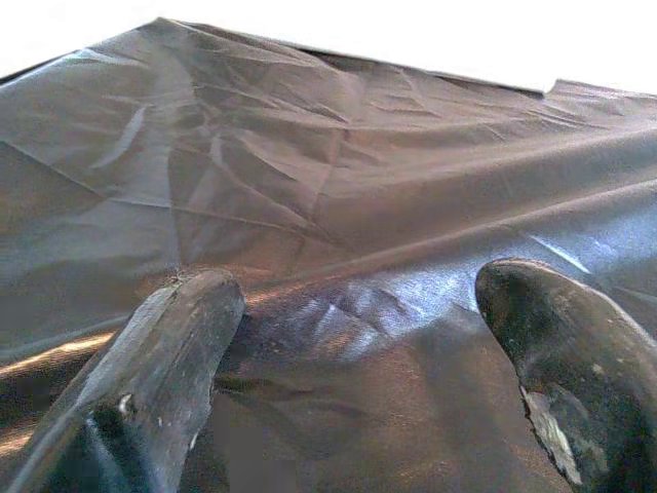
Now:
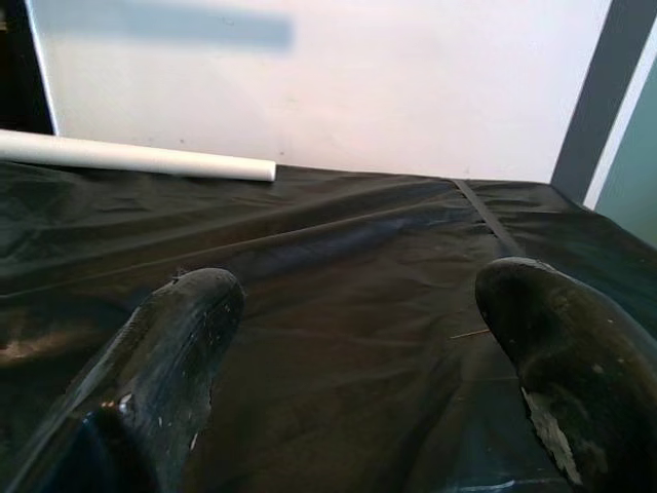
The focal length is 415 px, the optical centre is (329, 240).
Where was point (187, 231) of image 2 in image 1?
[535, 153]
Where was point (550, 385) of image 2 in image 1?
on the gripper
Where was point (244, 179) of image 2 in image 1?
[510, 87]
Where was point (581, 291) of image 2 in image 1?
on the gripper
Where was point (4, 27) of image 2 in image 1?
out of view
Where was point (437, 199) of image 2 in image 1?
out of view
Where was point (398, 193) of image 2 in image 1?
out of view
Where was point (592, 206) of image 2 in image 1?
out of view
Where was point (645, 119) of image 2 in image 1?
out of view
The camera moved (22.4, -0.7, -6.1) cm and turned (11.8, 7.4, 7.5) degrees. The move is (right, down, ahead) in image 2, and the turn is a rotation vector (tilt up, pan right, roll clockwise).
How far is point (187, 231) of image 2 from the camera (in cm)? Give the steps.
Match in image 1: (535, 153)
Lens distortion: small
With the camera's turn undone = (535, 153) rotated by (-11.8, -7.4, -7.5) degrees = (461, 221)
Disparity in x = 461 − 187 = 274 px
Pixels from centre = 461 − 329 = 132 px
Depth = (focal length × move right − pixels from centre × move ahead) / disparity = (415 × 22.4 − 132 × (-6.1)) / 274 = (9296 − (-805.2)) / 274 = 10101.2 / 274 = 36.9 cm
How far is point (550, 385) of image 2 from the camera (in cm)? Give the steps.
Match in image 1: it moves with the camera, so can't triangulate
Estimated depth ≈ 7.3 cm
